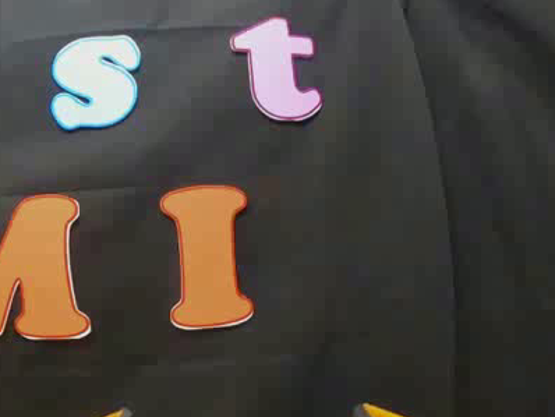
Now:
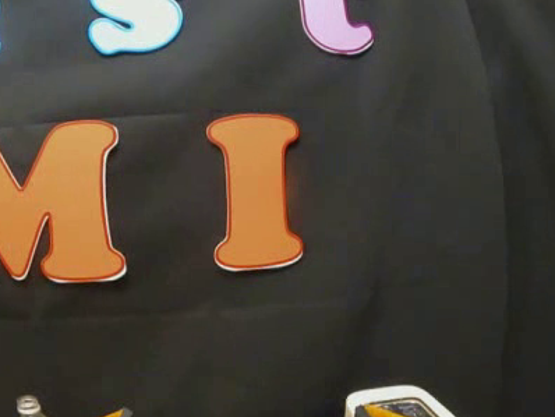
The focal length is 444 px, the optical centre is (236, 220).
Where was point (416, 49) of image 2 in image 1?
[364, 109]
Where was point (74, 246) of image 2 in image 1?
[44, 308]
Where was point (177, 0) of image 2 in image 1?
[132, 74]
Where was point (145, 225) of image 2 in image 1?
[107, 289]
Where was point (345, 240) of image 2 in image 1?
[293, 299]
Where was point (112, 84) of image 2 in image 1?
[74, 157]
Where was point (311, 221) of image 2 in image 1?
[261, 283]
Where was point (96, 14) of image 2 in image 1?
[58, 89]
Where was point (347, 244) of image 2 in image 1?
[296, 303]
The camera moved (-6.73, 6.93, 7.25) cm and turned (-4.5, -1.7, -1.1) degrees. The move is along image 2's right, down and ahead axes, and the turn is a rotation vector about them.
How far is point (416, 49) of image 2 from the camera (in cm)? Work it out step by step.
Match in image 1: (364, 109)
Lens distortion: too large to triangulate
Estimated depth ≈ 85.3 cm
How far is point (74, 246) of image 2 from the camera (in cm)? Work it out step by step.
Match in image 1: (44, 308)
Lens distortion: too large to triangulate
Estimated depth ≈ 71.7 cm
